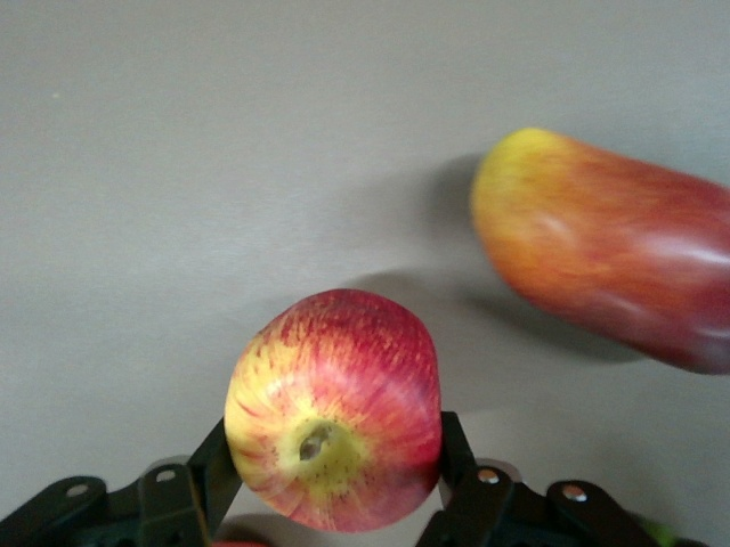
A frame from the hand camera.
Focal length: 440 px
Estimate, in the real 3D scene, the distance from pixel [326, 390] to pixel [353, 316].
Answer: I get 2.4 centimeters.
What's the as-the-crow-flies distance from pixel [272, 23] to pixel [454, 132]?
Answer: 9.5 centimeters or so.
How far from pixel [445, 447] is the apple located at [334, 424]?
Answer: 3.6 centimeters or so.
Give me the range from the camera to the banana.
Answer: The camera can't see the banana from here.
